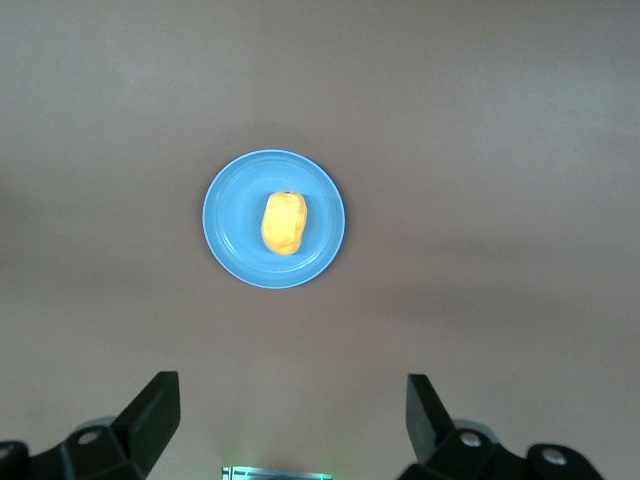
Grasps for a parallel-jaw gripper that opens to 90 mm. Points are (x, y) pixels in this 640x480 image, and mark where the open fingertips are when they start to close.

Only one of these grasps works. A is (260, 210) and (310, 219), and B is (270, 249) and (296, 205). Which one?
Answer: A

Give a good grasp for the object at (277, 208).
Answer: [[257, 214], [311, 227]]

